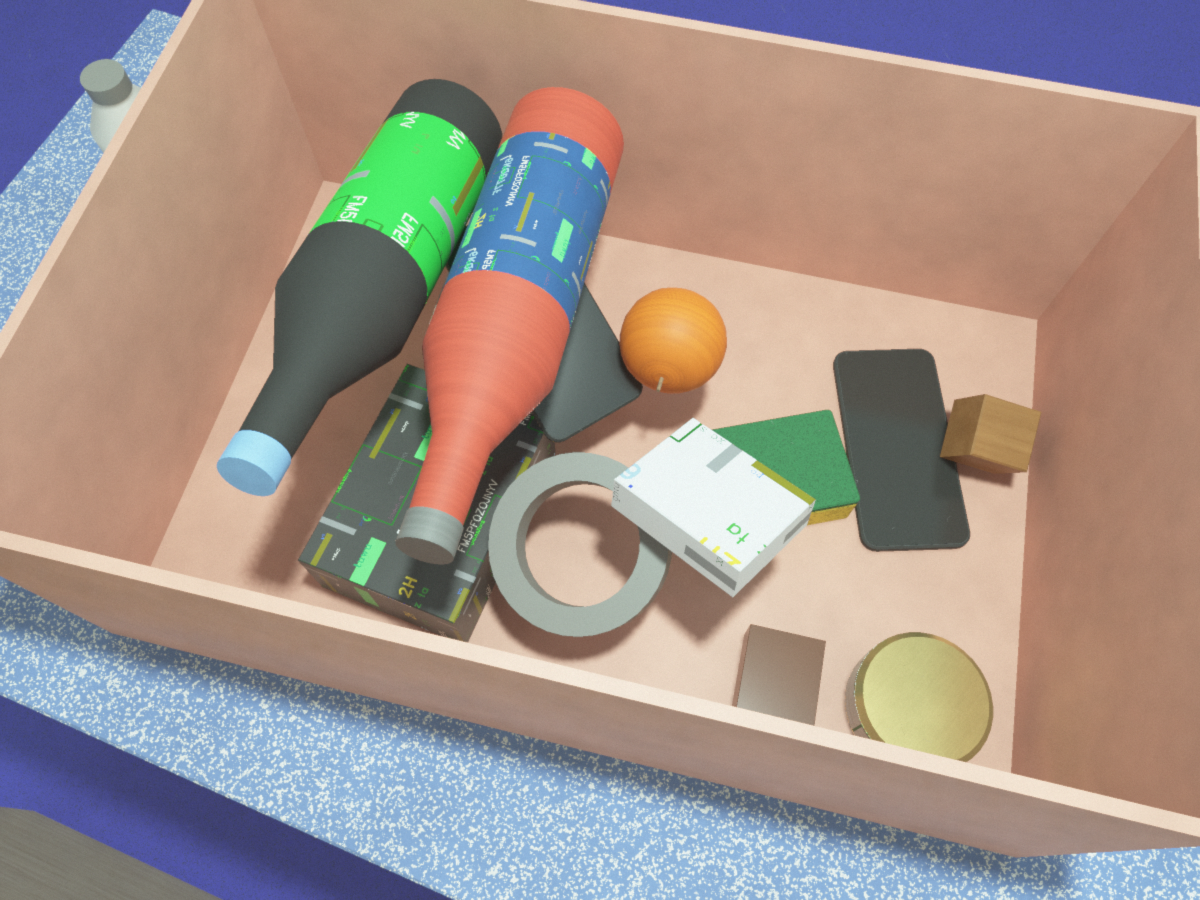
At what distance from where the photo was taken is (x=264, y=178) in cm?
70.1

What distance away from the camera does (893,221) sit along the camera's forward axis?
0.682 meters

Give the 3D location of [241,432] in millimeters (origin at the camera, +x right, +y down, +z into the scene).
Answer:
(-173, -8, 462)

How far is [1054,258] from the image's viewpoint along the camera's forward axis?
67.7 centimetres

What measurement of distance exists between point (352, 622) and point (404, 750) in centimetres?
22.2

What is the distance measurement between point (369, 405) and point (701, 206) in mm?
289

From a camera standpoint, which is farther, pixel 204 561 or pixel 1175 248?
pixel 204 561

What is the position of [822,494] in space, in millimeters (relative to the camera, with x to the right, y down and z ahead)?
(150, 30, 646)

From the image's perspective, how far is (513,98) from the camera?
0.660 m

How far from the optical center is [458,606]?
586mm

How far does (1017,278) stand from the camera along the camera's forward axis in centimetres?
70.5

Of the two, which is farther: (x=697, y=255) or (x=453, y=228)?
(x=697, y=255)

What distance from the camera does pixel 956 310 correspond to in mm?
746

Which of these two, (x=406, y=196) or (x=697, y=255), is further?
(x=697, y=255)

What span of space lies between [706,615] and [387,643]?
0.906ft

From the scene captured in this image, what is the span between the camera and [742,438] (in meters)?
0.663

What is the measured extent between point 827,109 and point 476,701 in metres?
0.419

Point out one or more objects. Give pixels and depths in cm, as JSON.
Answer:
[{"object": "block", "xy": [991, 434], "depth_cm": 64.5}]
